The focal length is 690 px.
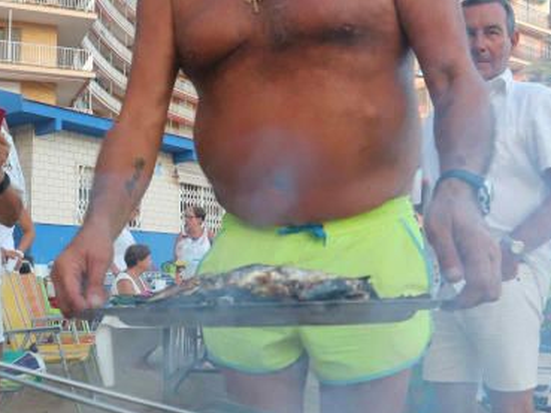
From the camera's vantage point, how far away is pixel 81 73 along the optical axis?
3275 centimetres

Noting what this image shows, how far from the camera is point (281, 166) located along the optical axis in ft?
6.79

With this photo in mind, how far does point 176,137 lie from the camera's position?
64.6 feet

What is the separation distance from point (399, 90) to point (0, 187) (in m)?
1.65

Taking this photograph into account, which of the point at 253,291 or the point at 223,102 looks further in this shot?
the point at 223,102

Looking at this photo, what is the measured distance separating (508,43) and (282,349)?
89.0 inches

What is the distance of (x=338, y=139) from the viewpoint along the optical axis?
6.69 ft

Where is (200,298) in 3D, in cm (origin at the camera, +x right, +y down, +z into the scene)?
(-18, 22, 162)

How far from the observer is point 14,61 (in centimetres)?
3180

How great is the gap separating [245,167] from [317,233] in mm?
297

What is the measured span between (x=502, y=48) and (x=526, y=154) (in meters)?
0.52

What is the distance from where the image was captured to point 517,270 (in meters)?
3.13

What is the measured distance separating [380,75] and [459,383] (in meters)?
1.86

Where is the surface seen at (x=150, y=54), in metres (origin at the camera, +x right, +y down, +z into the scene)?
(-0.41, -0.49, 2.23)

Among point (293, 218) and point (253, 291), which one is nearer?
point (253, 291)

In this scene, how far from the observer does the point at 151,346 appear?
7323 mm

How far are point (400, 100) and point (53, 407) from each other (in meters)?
4.69

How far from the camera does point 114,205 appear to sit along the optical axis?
1972mm

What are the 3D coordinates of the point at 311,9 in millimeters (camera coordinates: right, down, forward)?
(85, -550, 2044)

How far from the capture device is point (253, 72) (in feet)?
6.93

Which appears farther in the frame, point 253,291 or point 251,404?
point 251,404
